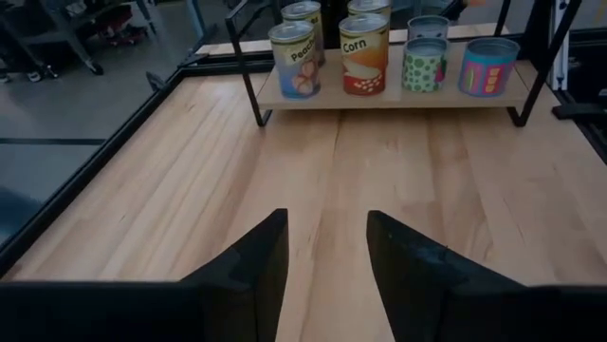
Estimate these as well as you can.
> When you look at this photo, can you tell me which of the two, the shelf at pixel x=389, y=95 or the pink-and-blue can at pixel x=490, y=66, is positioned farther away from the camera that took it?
The shelf is deeper.
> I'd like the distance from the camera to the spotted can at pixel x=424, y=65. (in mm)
The camera is 436 millimeters from the spotted can at pixel x=424, y=65.
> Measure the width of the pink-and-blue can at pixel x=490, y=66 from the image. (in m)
It measures about 0.06 meters.
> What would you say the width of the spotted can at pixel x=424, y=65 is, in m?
It measures about 0.06 meters.
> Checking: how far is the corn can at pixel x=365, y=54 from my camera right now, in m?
It's 0.43 meters away.
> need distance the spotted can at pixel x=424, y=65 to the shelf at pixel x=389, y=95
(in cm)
roughly 6 centimeters
